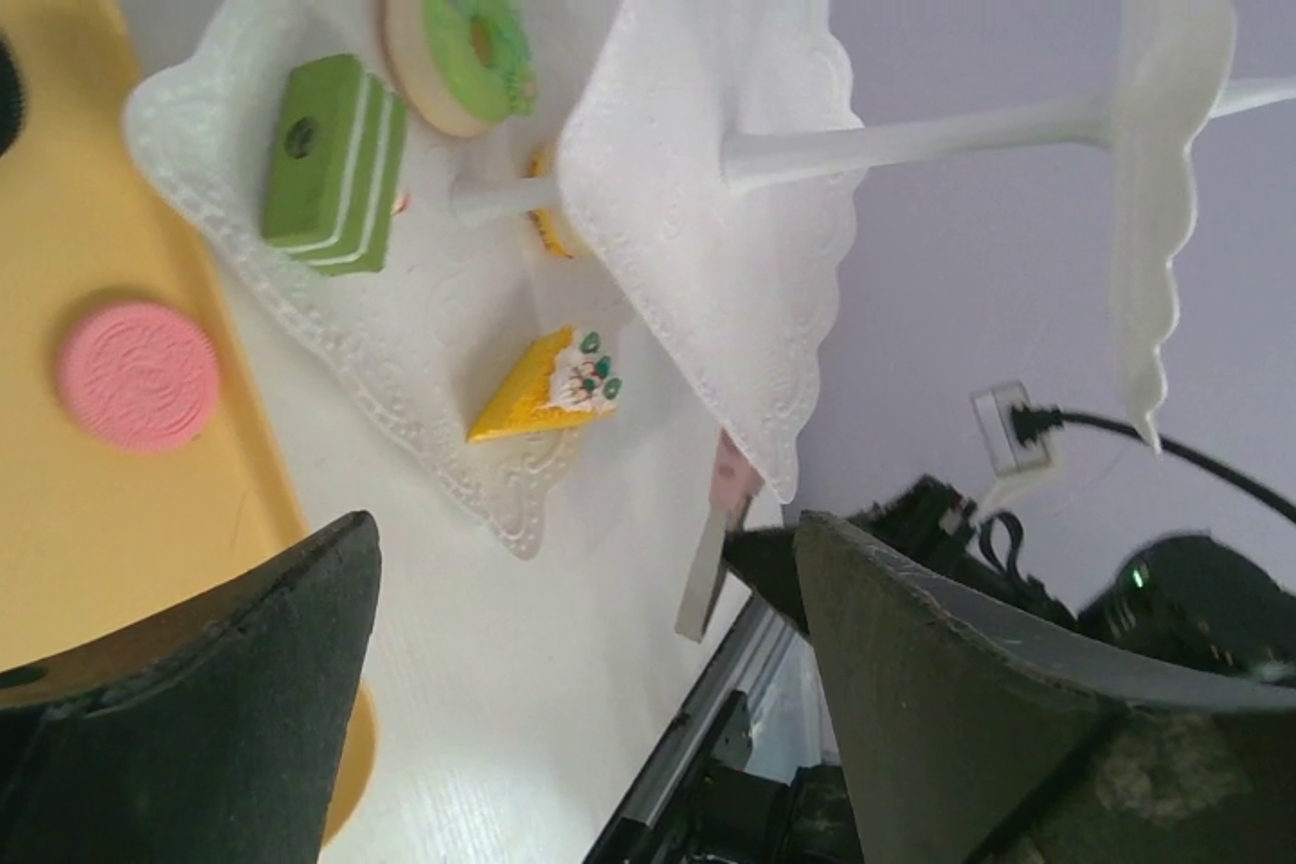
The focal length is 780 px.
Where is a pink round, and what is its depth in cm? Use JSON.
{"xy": [139, 377], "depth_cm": 22.5}
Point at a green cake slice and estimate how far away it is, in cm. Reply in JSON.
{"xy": [335, 166], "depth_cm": 25.2}
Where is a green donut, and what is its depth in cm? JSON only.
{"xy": [477, 44], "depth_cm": 31.2}
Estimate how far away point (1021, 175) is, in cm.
59.4
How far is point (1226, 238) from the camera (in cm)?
54.5
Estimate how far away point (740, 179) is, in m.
0.275
